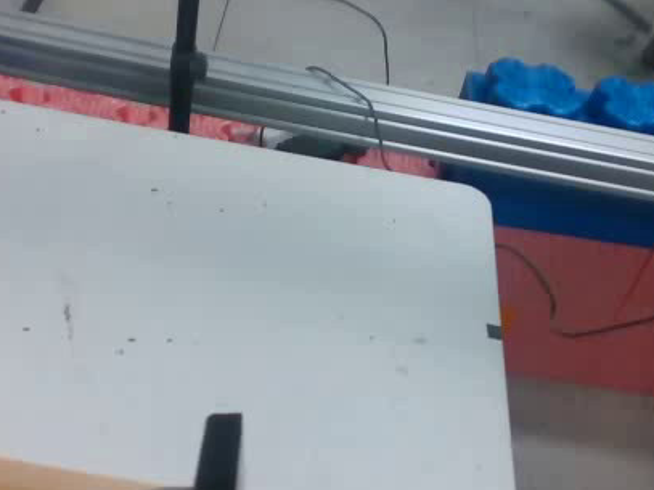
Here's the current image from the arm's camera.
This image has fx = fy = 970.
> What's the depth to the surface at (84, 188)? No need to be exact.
88cm from the camera.
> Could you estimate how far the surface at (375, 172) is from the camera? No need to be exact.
Estimated at 97cm.
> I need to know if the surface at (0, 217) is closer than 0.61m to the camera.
no
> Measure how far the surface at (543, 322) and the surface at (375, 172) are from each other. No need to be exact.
Straight line: 76cm.
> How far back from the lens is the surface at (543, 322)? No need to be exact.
Approximately 164cm.
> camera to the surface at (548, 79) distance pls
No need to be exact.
Roughly 161cm from the viewpoint.
